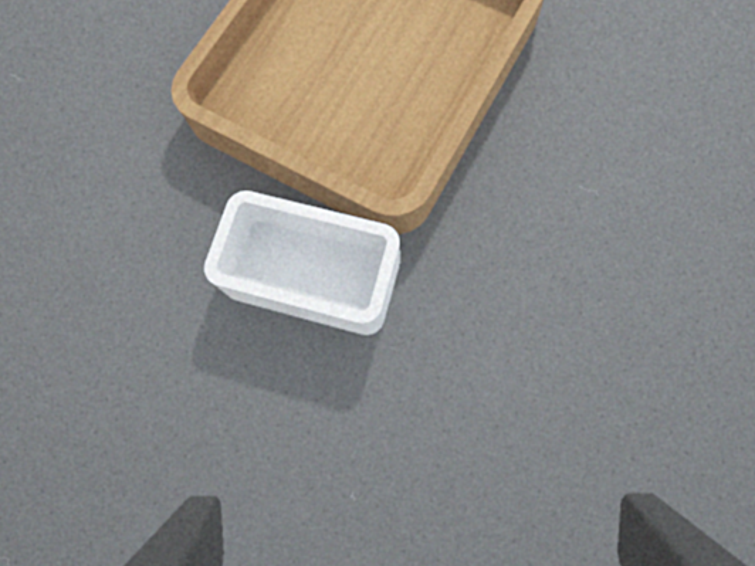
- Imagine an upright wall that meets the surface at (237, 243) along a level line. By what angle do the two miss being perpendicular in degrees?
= 89
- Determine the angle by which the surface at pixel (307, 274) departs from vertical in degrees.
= 90
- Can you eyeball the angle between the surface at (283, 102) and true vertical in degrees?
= 90
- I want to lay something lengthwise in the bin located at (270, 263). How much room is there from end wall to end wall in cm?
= 7.6
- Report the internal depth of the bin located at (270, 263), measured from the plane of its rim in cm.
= 2.8
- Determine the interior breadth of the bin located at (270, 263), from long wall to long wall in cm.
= 3.8
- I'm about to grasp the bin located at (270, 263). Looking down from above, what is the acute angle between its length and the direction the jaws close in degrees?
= 16
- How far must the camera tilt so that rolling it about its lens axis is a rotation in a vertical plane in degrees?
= 76
